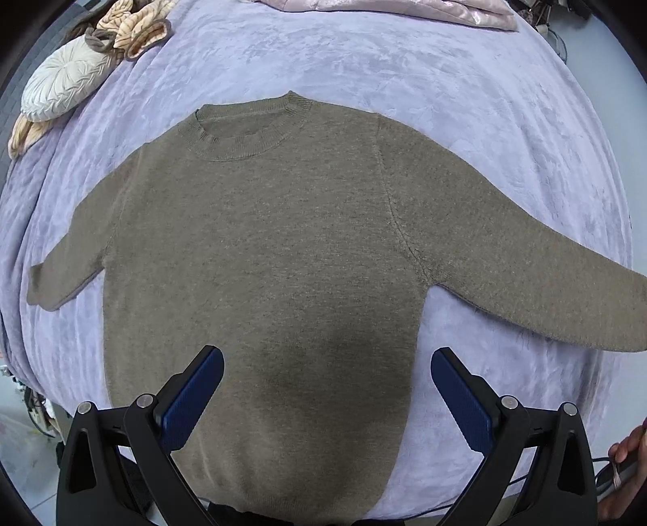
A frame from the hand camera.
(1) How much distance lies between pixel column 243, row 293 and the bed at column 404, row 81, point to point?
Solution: ~32.8 cm
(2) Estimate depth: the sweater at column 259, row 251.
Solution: ~23.9 cm
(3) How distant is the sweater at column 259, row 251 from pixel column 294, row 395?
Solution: ~14.8 cm
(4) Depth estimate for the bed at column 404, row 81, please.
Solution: ~24.1 cm
